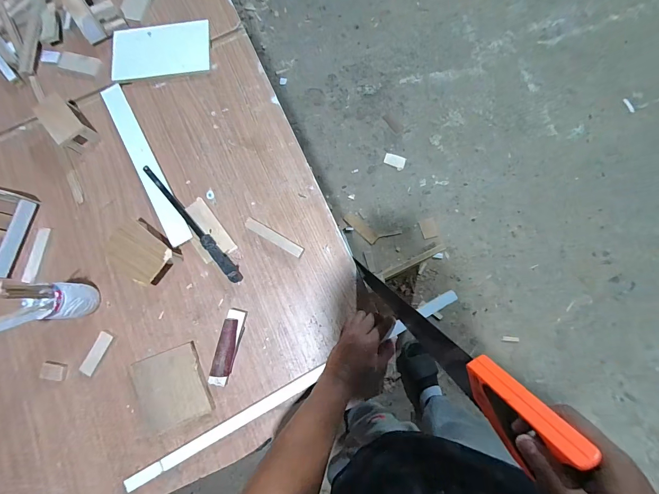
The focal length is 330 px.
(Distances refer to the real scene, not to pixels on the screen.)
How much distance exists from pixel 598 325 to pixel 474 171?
0.75 meters

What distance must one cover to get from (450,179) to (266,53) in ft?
3.35

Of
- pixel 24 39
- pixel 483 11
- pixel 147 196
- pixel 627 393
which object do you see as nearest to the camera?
pixel 147 196

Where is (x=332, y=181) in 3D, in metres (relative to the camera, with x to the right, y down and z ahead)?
(0.015, -0.284, 1.419)

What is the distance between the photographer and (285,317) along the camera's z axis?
604mm

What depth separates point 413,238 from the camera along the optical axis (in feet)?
4.46

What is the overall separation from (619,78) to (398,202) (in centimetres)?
111.5

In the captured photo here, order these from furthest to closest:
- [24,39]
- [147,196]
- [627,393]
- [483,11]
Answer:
[483,11] > [627,393] > [24,39] > [147,196]

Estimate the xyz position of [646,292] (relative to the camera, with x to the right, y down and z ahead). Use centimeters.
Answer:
(121.6, 17.6, 126.8)

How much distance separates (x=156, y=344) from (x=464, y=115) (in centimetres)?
143.0

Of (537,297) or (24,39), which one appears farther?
(537,297)

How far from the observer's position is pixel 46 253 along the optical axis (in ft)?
2.13

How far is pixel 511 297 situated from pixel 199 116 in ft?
4.14

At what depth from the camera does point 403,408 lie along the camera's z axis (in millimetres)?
1246

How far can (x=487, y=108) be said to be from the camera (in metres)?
1.43

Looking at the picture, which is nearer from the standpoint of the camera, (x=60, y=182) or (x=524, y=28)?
(x=60, y=182)

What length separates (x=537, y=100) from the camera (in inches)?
56.01

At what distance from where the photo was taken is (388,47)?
150.6 centimetres

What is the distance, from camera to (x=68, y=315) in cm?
56.0

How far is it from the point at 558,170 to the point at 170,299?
1.53m

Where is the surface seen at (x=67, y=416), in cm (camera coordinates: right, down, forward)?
(-47.3, 30.6, 59.5)

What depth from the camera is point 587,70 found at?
143.5 centimetres
